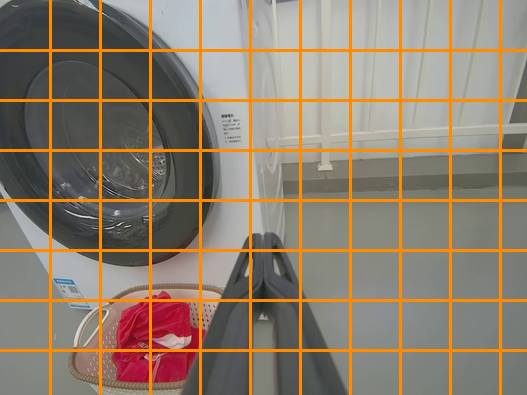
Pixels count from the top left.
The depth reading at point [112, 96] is 18 in.
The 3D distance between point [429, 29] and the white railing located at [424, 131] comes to 16 in.
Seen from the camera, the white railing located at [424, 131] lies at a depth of 47 in.
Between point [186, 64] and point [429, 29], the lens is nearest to point [186, 64].
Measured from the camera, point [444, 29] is 41 in away.
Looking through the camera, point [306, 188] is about 48 in away.
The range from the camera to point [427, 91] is 46 in.
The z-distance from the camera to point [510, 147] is 50 in.
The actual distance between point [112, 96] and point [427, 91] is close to 48 in.
